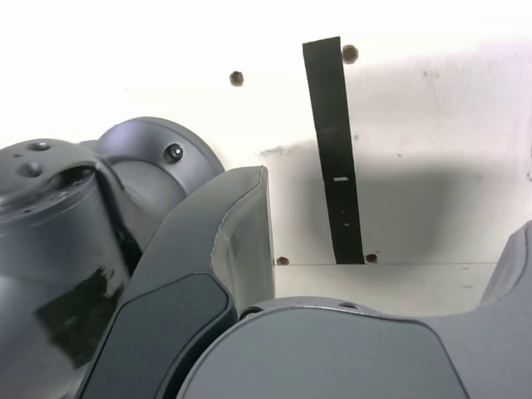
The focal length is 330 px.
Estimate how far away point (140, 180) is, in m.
0.19
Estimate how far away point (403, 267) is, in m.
0.23
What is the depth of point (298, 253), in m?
0.24
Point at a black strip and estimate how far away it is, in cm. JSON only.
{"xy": [322, 54], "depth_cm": 17.3}
